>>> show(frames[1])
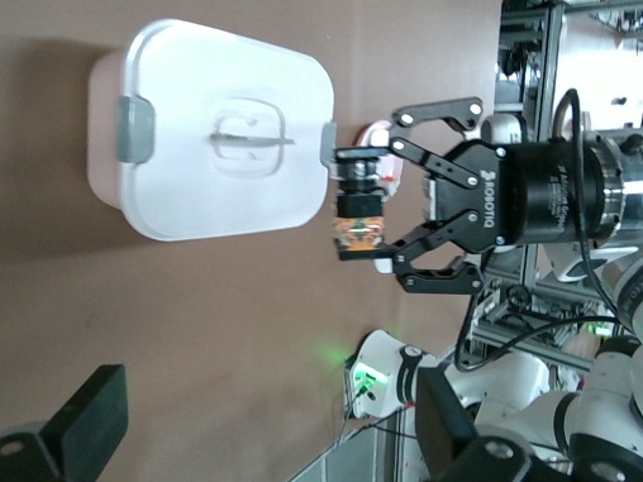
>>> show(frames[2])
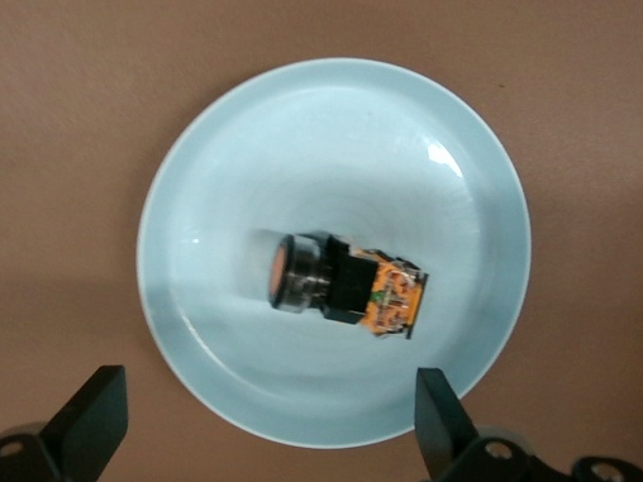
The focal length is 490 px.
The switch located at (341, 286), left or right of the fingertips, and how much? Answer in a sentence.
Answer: I need to move sideways to line up with the switch located at (341, 286), and the move is 2.8 cm right.
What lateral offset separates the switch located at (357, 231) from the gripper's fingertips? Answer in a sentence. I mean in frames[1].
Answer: The TCP must translate sideways to align with the switch located at (357, 231), by 4.6 cm right.
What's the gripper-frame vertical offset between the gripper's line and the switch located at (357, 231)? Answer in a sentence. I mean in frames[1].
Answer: The gripper-frame vertical offset from the gripper line to the switch located at (357, 231) comes out to 3.5 cm up.
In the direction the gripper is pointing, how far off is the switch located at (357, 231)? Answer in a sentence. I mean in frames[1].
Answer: The along-axis distance from the fingertips to the switch located at (357, 231) works out to 15.1 cm.
